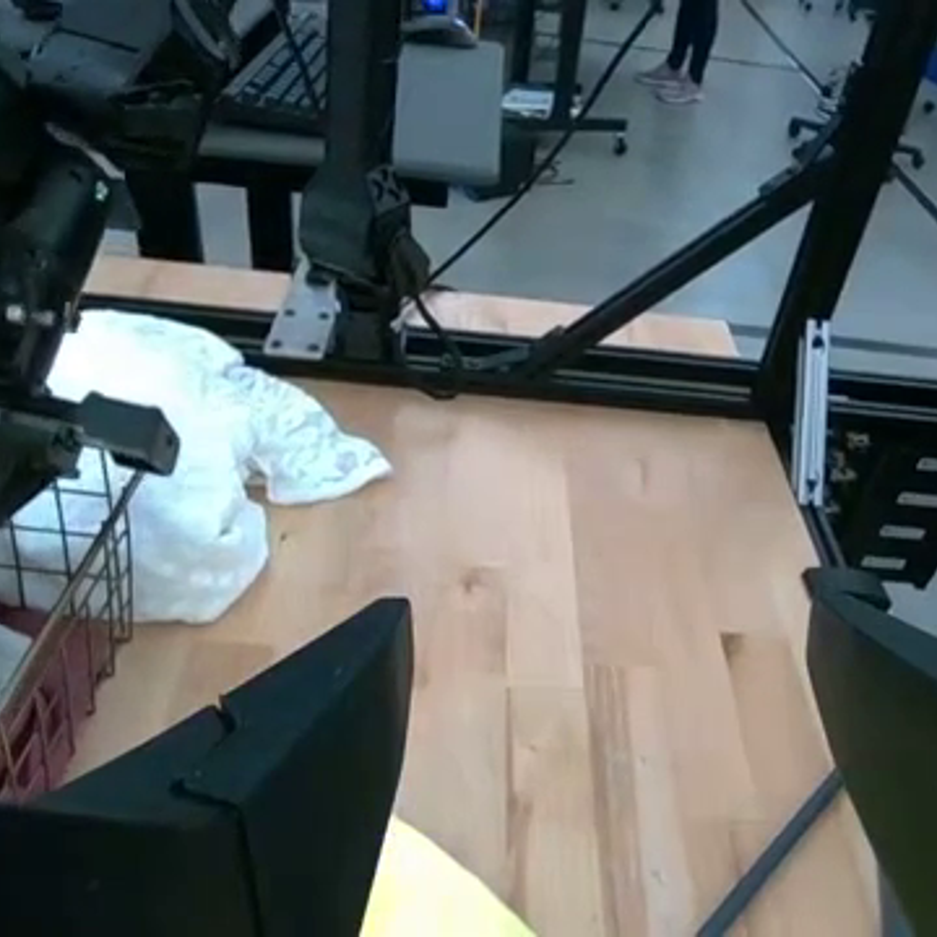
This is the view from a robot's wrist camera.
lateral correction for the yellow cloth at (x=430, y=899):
left
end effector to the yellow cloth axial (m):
0.189
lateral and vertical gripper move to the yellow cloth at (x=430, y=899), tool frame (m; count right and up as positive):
-0.053, -0.247
